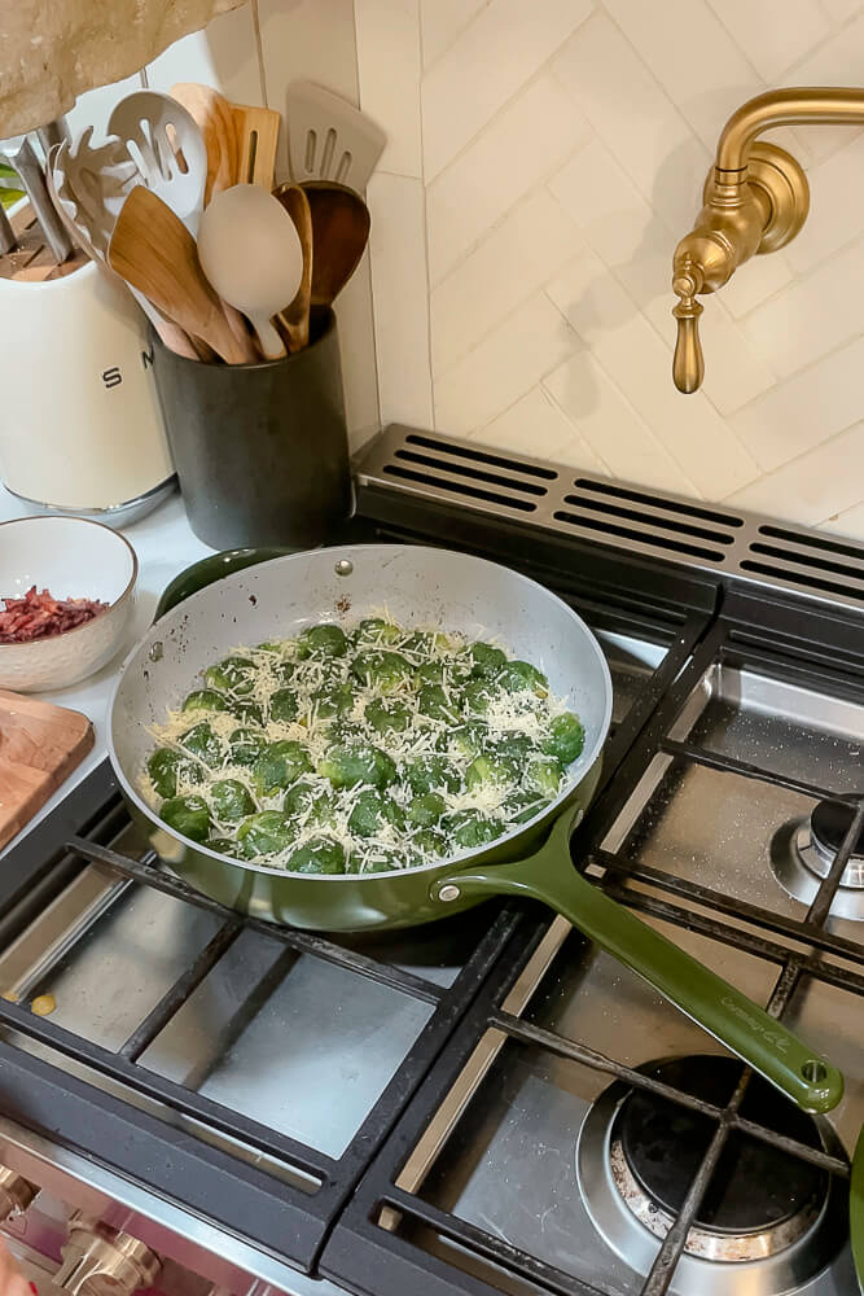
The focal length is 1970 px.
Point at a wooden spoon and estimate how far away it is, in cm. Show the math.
Location: (171, 274)
Endpoints: (123, 204), (238, 363)
Size in the image = √((238 - 123)² + (363 - 204)²) = 196 px
Physical size ≈ 12.1 cm
Distance from the camera = focal length × physical size / size in the image = 1970 × 12.1 / 196 = 121.6 cm
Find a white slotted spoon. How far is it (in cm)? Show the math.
Location: (165, 150)
Endpoints: (135, 91), (197, 232)
Size in the image = √((197 - 135)² + (232 - 91)²) = 154 px
Physical size ≈ 9.5 cm
Distance from the camera = focal length × physical size / size in the image = 1970 × 9.5 / 154 = 121.5 cm
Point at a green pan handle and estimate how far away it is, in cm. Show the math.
Location: (657, 966)
Endpoints: (466, 868), (840, 1094)
Size in the image = √((840 - 466)² + (1094 - 868)²) = 437 px
Physical size ≈ 22.6 cm
Distance from the camera = focal length × physical size / size in the image = 1970 × 22.6 / 437 = 101.9 cm
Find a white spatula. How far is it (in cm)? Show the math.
Location: (330, 138)
Endpoints: (288, 87), (368, 179)
Size in the image = √((368 - 288)² + (179 - 87)²) = 122 px
Physical size ≈ 8.2 cm
Distance from the camera = focal length × physical size / size in the image = 1970 × 8.2 / 122 = 132.4 cm
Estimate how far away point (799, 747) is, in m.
1.27
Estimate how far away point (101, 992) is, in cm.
113.3
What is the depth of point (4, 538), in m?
1.33
